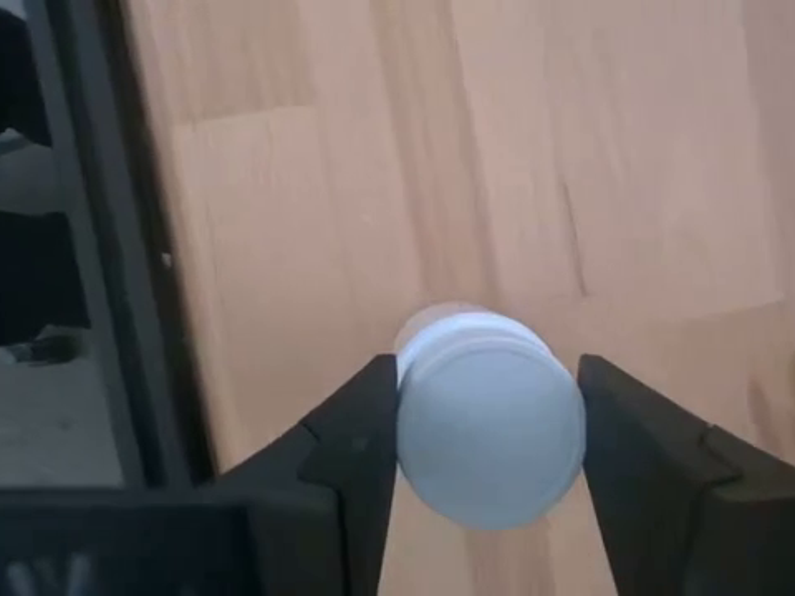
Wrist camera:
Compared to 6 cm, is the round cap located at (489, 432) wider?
No

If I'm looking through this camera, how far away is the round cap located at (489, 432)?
3.7 in

